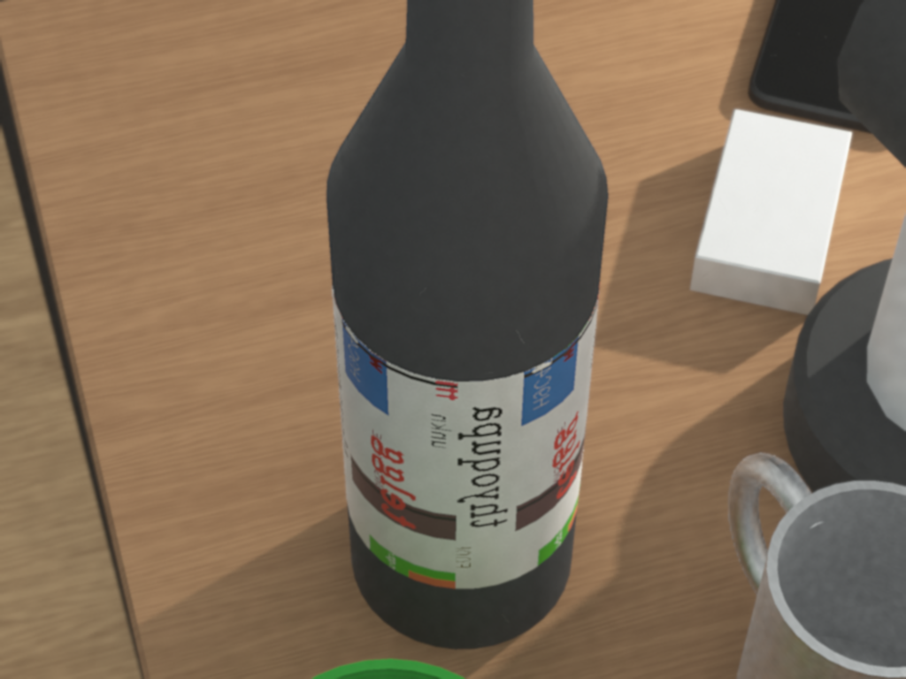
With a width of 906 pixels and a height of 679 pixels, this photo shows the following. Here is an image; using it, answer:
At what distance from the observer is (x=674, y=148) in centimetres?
79.2

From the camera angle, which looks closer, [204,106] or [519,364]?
[519,364]

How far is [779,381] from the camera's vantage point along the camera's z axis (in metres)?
0.721

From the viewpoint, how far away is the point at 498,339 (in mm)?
521

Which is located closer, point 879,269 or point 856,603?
point 856,603

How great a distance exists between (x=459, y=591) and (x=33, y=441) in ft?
4.161

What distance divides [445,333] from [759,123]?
0.294 m

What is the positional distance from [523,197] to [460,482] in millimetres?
111

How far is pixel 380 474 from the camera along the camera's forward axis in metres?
0.587

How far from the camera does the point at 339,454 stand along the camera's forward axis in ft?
2.299

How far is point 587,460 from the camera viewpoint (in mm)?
700

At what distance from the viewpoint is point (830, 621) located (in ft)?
2.115

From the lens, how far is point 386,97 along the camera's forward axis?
496 millimetres

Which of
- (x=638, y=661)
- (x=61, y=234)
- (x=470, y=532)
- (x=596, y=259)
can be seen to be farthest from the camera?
(x=61, y=234)

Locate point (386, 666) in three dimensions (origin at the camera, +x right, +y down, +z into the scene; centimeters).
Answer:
(-1.8, 9.0, 54.4)

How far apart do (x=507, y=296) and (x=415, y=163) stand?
43mm

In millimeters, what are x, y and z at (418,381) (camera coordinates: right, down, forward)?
(-10, 11, 538)
